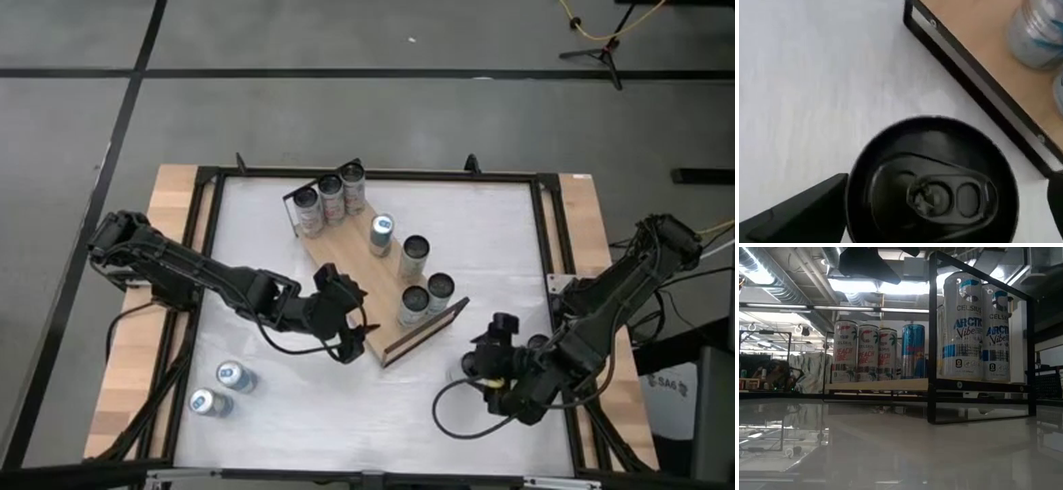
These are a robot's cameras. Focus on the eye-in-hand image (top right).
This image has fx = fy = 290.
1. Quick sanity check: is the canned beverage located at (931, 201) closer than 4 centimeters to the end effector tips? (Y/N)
Y
